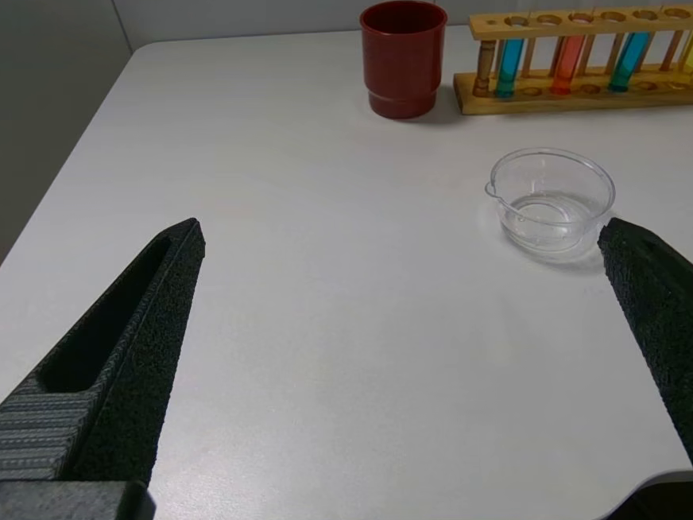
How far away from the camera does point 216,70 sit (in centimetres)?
61.4

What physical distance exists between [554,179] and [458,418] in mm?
238

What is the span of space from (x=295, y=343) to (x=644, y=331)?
252 millimetres

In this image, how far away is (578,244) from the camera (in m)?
0.374

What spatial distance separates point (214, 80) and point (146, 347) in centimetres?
56.5

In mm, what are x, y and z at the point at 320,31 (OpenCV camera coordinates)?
(-34, -302, 671)

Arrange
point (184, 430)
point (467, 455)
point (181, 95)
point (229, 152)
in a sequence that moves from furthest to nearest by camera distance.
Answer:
point (181, 95) > point (229, 152) > point (184, 430) > point (467, 455)

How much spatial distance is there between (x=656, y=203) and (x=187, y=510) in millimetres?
400

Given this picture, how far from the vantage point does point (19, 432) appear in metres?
0.070

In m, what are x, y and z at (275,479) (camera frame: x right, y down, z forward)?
(-0.037, 0.117, 0.275)

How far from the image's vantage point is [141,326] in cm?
8.9

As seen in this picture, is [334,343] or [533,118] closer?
[334,343]

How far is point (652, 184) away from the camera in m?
0.419

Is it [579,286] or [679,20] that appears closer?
[579,286]

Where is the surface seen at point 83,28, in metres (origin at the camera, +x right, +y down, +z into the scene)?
(-0.349, -0.307, 0.680)

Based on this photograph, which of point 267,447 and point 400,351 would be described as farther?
point 400,351

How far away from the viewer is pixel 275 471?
10.95 inches

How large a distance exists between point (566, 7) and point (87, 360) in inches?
28.87

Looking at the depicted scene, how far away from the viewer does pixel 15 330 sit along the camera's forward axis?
0.360 metres

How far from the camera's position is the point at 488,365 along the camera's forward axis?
0.313 metres

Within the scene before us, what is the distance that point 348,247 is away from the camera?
1.287 feet

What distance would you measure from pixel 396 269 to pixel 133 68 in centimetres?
46.4

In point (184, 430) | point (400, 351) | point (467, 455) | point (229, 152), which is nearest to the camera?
point (467, 455)
